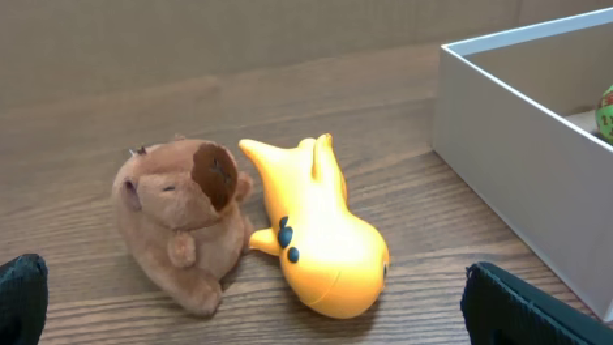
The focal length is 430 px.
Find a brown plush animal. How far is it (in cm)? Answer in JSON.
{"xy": [181, 188], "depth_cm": 24.5}
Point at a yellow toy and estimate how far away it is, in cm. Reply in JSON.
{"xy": [326, 243], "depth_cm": 23.8}
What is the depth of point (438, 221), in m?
0.32
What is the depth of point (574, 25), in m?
0.35
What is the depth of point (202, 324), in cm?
27.1
